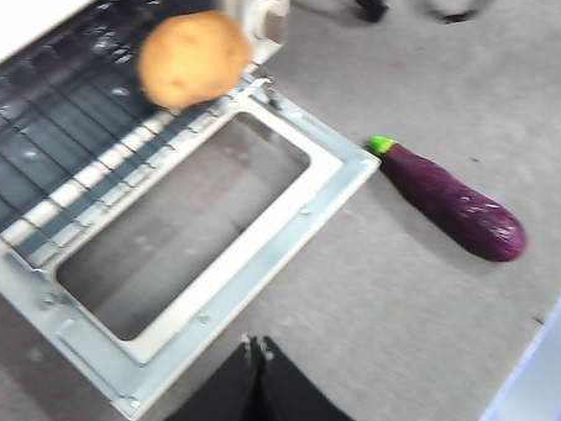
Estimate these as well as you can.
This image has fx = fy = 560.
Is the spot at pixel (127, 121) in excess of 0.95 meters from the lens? No.
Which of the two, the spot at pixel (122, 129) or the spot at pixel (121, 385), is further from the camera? The spot at pixel (122, 129).
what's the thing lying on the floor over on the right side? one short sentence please it's a purple eggplant with a green top.
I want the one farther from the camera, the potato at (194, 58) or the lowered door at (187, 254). The lowered door.
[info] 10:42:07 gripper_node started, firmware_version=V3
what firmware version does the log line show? it shows V3
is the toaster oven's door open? yes, it's open
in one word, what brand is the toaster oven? unknown
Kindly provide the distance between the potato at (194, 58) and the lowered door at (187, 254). 0.164 meters.
